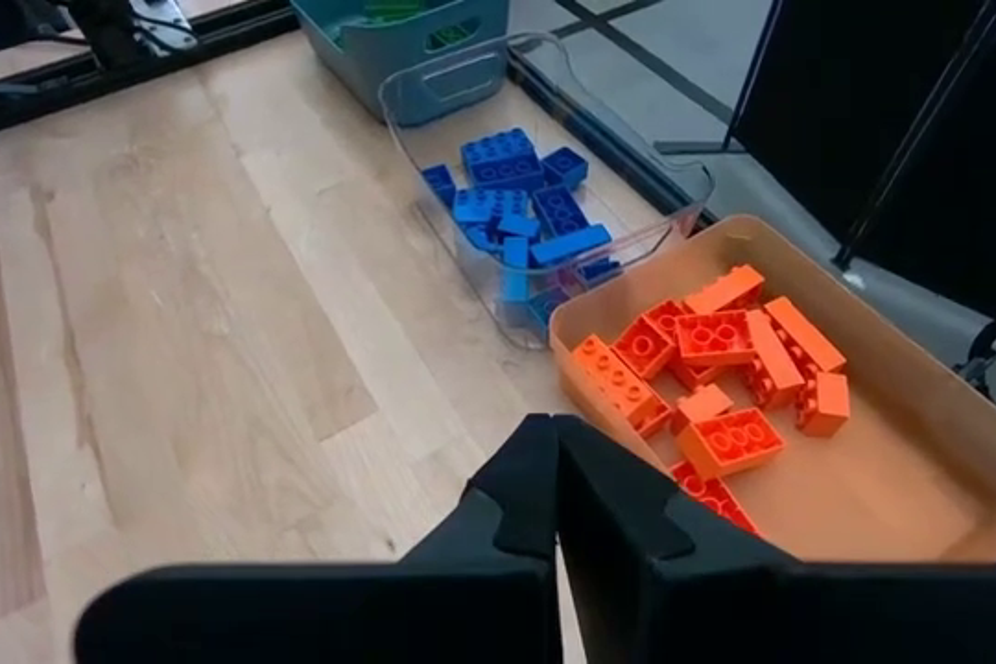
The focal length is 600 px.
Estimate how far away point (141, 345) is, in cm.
48.1
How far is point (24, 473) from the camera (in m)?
0.42
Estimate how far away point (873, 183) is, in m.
1.37
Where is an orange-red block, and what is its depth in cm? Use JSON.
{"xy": [731, 443], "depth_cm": 37.3}
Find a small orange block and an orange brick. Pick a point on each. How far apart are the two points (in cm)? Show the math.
Small orange block: at (821, 403), depth ≈ 38.6 cm
Orange brick: at (714, 343), depth ≈ 41.0 cm
Difference in the image plane ≈ 7.2 cm
Depth difference = 41.0 - 38.6 = 2.4 cm
Distance = √(difference in the image plane² + depth difference²) = √(7.2² + 2.4²) = 7.6 cm
